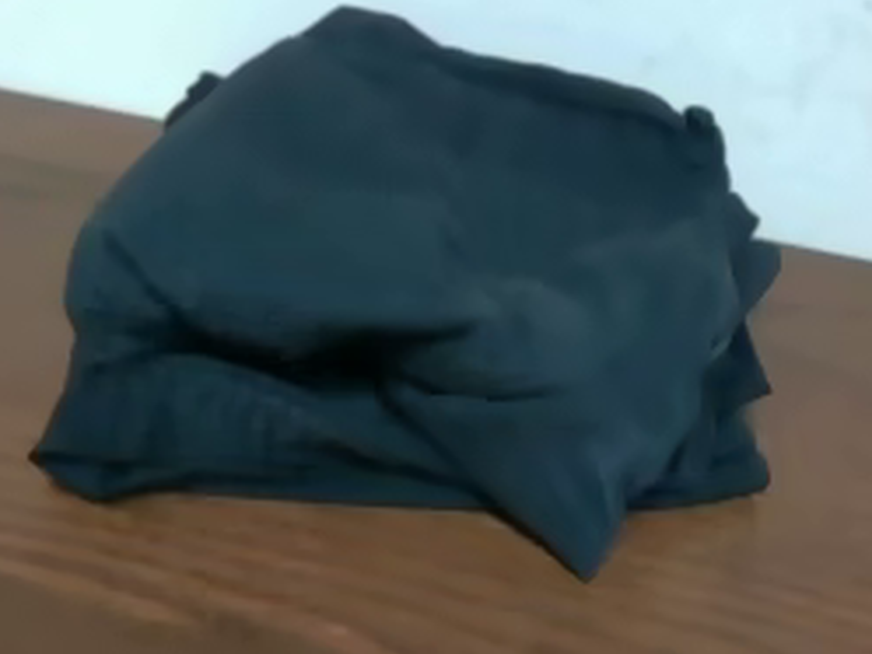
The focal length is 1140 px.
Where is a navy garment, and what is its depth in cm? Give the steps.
Position in the image: (421, 271)
Opposite edges: (82, 231), (747, 336)
Size in pixels = √((747 − 82)² + (336 − 231)²) = 673 px
Actual size ≈ 22.5 cm
Depth = focal length × actual size / size in pixels = 1140 × 22.5 / 673 = 38.1 cm
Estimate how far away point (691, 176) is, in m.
0.473
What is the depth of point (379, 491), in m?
0.372
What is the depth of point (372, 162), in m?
0.420
